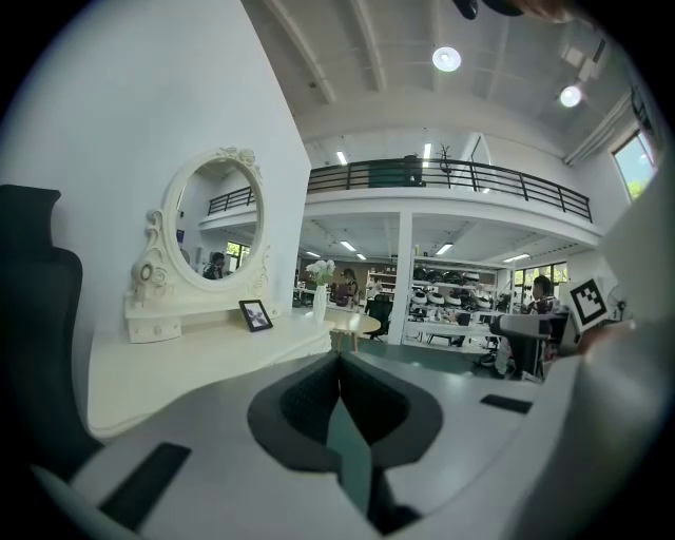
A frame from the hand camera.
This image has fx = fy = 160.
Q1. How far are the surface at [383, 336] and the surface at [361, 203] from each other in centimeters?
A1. 290

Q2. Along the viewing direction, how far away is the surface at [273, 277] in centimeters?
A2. 103

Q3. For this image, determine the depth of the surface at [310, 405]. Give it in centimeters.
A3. 7

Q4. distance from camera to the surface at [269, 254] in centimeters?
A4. 93

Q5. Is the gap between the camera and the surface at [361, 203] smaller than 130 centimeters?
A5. no

